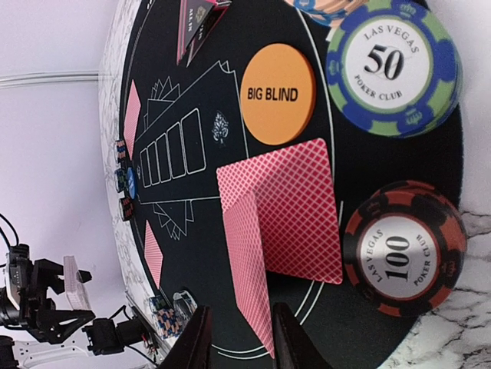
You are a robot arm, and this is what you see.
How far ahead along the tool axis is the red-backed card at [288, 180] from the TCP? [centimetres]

4.9 centimetres

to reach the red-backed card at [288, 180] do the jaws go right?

yes

